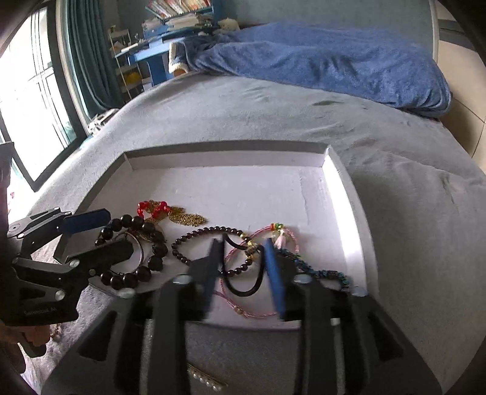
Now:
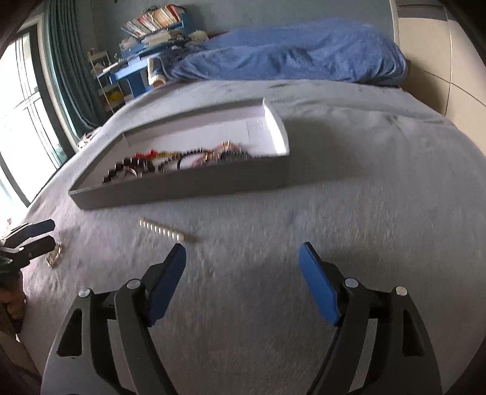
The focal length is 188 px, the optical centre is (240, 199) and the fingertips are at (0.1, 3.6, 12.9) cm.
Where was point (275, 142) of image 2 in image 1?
[342, 234]
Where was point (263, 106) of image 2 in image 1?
[325, 155]
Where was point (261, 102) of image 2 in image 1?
[324, 150]
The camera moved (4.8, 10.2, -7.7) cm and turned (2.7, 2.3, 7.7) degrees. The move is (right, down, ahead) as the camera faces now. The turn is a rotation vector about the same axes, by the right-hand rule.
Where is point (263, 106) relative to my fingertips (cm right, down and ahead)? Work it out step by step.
Same point in image 1: (325, 155)
Lens distortion: too large to triangulate
Estimated depth ≈ 29.0 cm
Right of the camera ≈ 4.0 cm
Down from the camera ≈ -15.9 cm
Offset = (right, down, depth) − fingertips = (4.0, -15.9, 29.0) − (0.1, 3.6, 12.9) = (3.9, -19.5, 16.1) cm
Between the fingers? no
